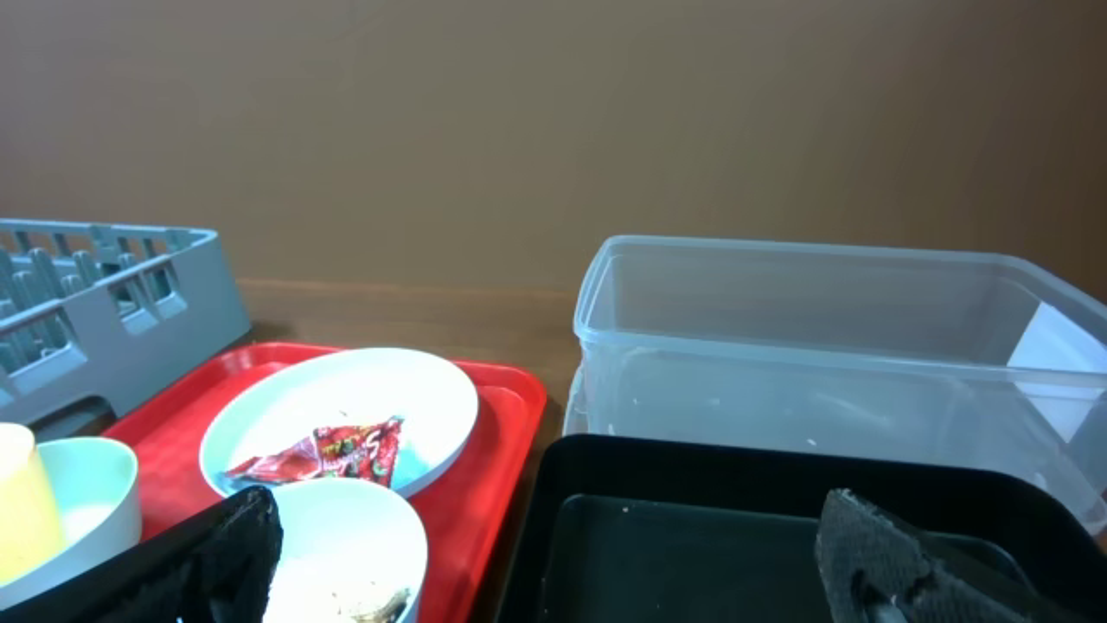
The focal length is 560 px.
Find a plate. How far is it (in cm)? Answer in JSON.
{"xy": [364, 386], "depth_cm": 45.8}
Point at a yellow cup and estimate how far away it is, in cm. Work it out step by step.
Location: (31, 539)
Endpoints: (31, 431), (31, 568)
Apparent span = 568 - 431 = 137 px
Physical span ≈ 6.3 cm
Depth = focal length * physical span / apparent span = 560 * 6.3 / 137 = 25.8 cm
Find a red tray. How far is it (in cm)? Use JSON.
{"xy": [459, 504], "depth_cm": 34.3}
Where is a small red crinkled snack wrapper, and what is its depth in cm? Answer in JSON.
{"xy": [343, 450], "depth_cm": 33.1}
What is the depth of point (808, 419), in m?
0.339
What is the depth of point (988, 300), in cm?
42.7
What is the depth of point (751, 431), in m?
0.349
